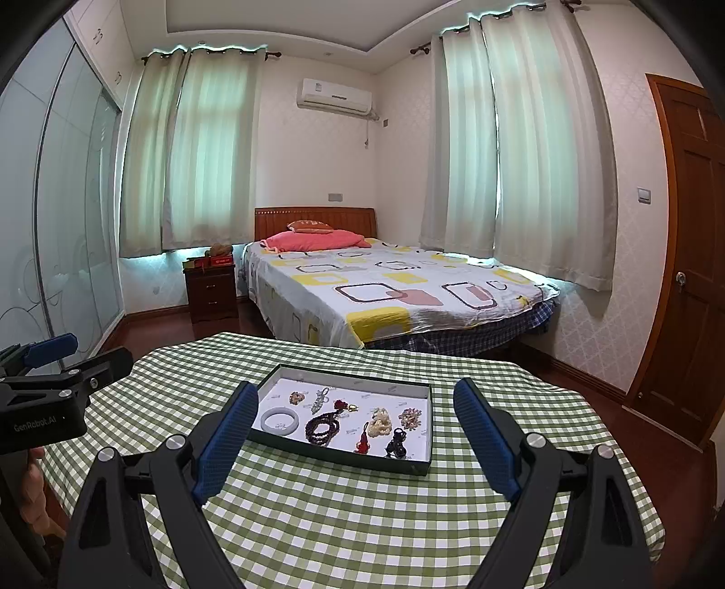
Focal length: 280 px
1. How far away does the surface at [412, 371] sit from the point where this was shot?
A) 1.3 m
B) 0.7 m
B)
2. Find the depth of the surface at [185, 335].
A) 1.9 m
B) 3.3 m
A)
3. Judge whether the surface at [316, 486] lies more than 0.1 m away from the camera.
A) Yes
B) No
A)
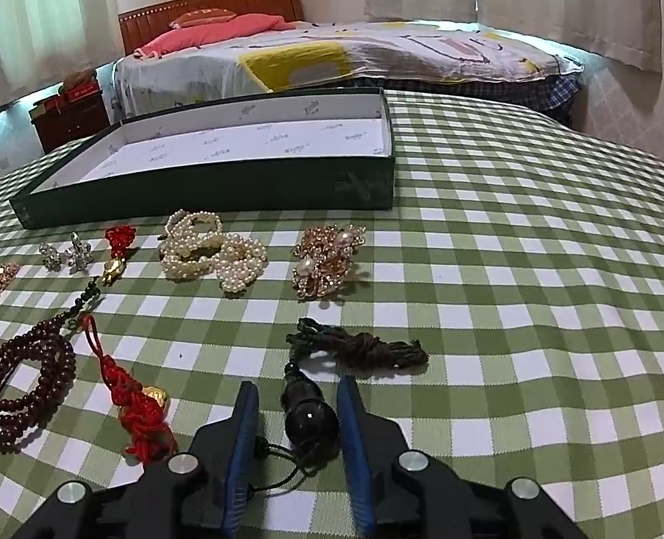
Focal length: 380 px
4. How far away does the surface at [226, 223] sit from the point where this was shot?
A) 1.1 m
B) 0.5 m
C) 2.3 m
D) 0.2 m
D)
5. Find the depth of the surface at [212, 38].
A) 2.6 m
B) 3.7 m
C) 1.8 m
C)
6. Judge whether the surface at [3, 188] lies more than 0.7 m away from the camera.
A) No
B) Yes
A)
